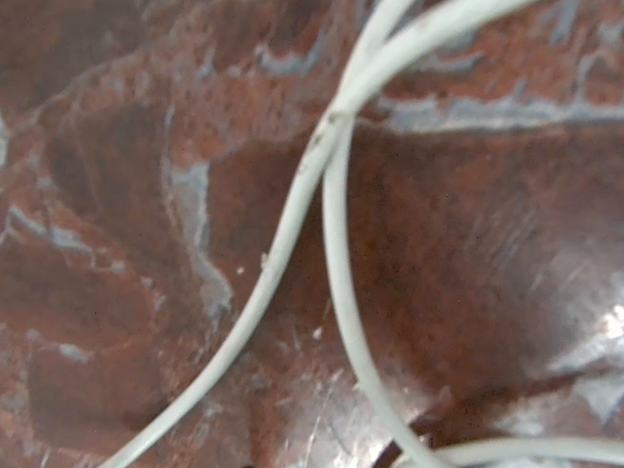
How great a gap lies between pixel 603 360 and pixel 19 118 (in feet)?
0.390

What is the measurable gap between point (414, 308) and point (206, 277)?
1.65 inches

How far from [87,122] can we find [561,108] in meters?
0.084

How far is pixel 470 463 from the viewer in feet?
0.294

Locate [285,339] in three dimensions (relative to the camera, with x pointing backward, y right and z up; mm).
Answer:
(-90, -5, -20)

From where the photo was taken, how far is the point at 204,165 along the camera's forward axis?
0.082 m

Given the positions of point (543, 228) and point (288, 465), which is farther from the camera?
point (288, 465)

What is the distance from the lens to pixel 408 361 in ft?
0.282

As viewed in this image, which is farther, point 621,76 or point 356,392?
point 356,392

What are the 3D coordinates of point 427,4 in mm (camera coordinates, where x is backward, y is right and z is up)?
(-67, 18, 33)

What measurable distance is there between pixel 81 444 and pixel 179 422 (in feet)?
0.092

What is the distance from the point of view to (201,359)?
95mm

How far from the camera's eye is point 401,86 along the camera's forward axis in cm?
7.1

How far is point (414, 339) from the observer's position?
84mm

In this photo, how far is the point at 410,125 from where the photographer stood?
0.239ft

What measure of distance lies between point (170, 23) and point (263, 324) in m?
0.055

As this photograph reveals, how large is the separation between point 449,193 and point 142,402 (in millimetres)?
81

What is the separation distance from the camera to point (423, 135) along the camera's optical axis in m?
0.073

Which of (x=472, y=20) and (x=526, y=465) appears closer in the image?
(x=472, y=20)

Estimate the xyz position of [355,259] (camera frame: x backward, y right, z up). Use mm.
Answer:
(-82, 9, -5)

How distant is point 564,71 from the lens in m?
0.066
